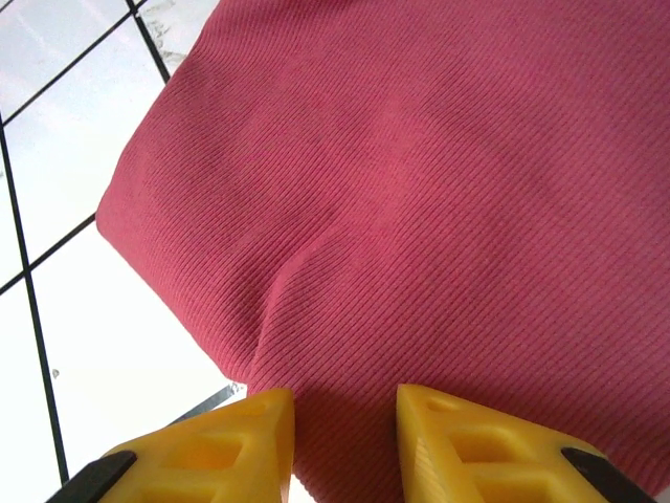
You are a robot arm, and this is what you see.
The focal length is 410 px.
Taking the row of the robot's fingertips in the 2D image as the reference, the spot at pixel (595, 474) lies below it.
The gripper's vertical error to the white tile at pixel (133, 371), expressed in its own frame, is 3.1 centimetres down.
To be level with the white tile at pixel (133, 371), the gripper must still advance 4.6 centimetres.
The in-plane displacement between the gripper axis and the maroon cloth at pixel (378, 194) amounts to 1.0 centimetres to the right and 3.7 centimetres up.
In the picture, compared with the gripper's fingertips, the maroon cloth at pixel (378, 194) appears higher.
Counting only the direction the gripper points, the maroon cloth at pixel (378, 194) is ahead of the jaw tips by 4.1 centimetres.
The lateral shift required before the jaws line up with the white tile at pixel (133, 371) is 7.5 centimetres to the left.
